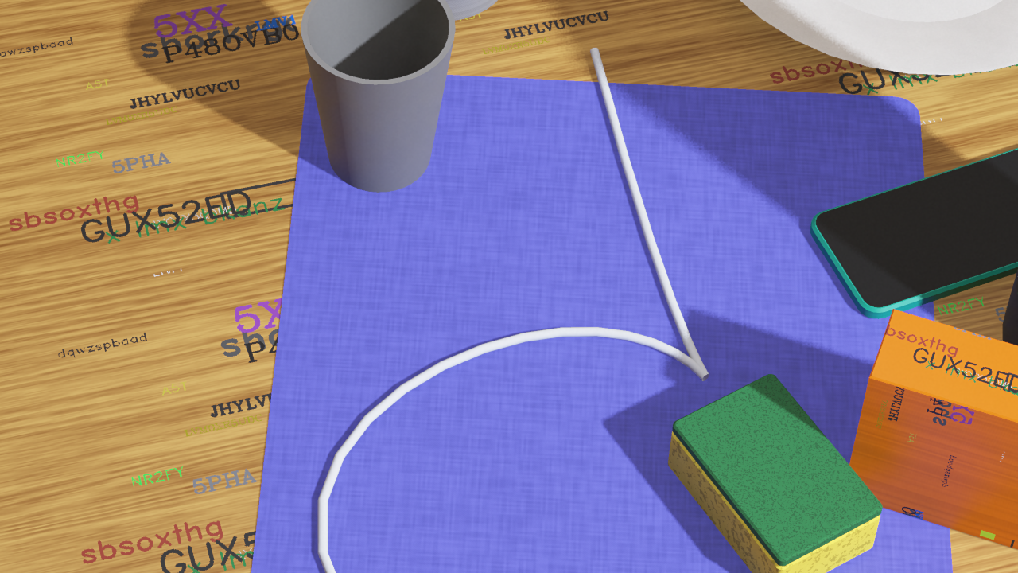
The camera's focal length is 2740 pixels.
| the cup near (378, 113) depth estimate (meters) | 1.33 |
| the sponge near (773, 481) depth value (meters) | 1.24 |
| point (749, 473) depth (meters) | 1.24 |
